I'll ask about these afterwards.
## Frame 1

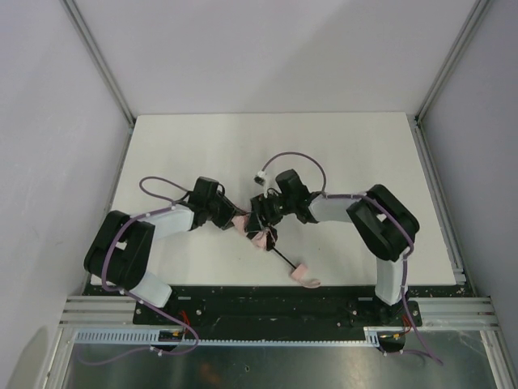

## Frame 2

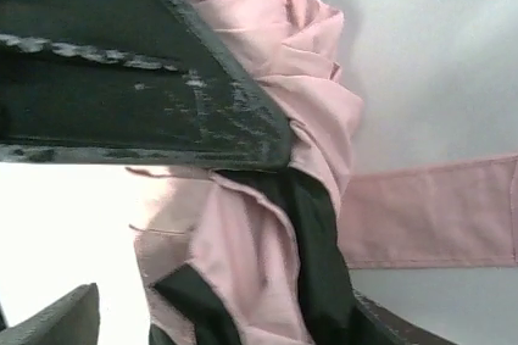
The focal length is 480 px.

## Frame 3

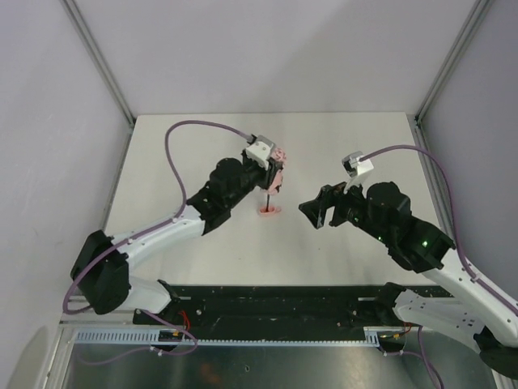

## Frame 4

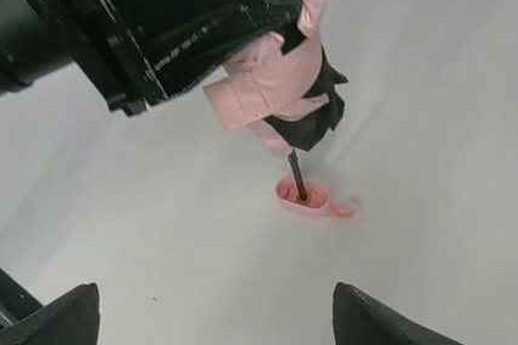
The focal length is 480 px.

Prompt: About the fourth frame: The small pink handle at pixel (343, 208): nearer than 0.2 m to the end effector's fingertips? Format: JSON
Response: {"result": false}

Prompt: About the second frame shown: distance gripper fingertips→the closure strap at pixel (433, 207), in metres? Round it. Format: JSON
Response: {"result_m": 0.07}

